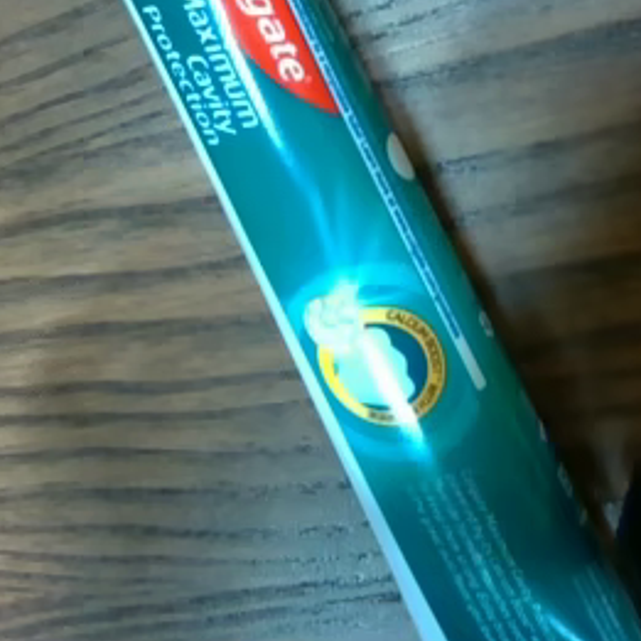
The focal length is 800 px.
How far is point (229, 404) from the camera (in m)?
0.119
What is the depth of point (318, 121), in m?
0.089
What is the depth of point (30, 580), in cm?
13.8
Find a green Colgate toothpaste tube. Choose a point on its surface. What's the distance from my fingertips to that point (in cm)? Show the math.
Where the fingertips would meet: at (231, 505), depth ~ 9.5 cm
Green Colgate toothpaste tube: at (512, 588), depth ~ 9.6 cm
Forward = object depth - fingertip depth = 9.6 - 9.5 = 0.1 cm
Right of the fingertips ~ 3.4 cm
Down from the fingertips ~ 1.1 cm
Total distance = sqrt(forward**2 + right**2 + down**2) = sqrt(0.1**2 + 3.4**2 + 1.1**2) = 3.6 cm
